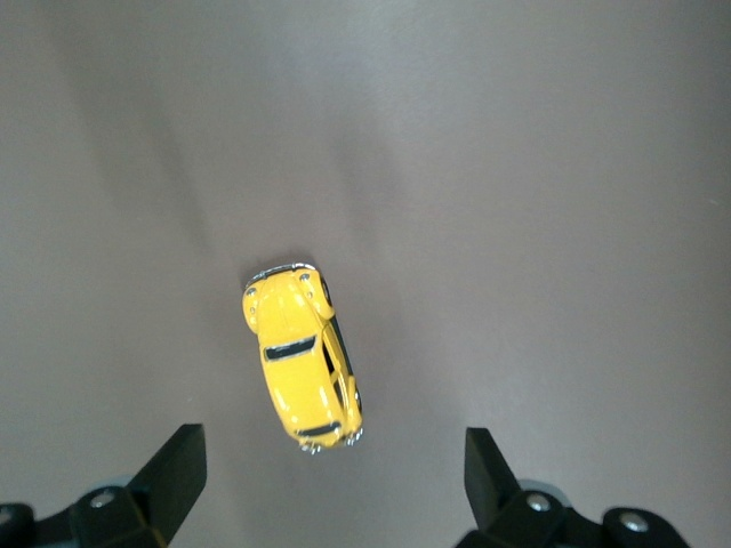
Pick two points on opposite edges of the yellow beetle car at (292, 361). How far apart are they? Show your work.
Real size ≈ 4.9 cm
Endpoints: (263, 371), (344, 345)
Apparent size = sqrt((344 - 263)^2 + (371 - 345)^2) = 85 px
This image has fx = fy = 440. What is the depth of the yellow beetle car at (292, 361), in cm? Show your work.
Depth = focal length * real size / apparent size = 440 * 4.9 / 85 = 25.4 cm
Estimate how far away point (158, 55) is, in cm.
23.8
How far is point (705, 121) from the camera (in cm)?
23.7
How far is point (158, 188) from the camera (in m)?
0.251
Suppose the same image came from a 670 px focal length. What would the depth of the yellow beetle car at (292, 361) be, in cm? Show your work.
Depth = focal length * real size / apparent size = 670 * 4.9 / 85 = 38.6 cm
